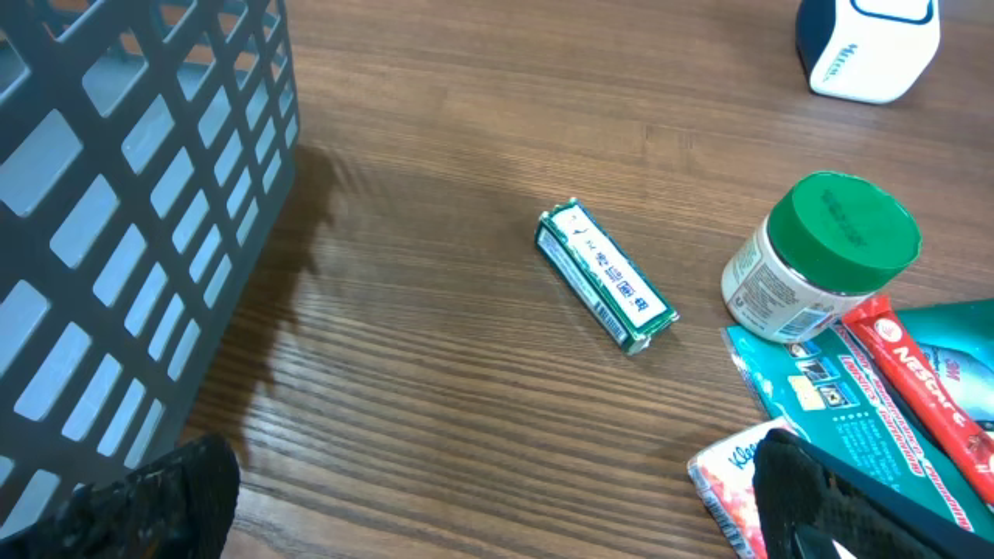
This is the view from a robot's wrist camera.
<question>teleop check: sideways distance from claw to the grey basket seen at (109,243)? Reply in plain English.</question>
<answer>From here, 11.7 cm left.</answer>
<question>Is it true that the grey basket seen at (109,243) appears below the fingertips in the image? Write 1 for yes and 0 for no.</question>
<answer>0.</answer>
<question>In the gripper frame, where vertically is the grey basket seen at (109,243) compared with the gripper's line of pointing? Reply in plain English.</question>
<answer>About 1.6 cm up.</answer>
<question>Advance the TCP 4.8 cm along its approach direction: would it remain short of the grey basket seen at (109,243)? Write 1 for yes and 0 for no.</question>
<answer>1</answer>
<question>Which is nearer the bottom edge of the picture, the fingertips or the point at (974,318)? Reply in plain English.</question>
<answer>The fingertips are closer to the bottom edge than the point at (974,318).</answer>
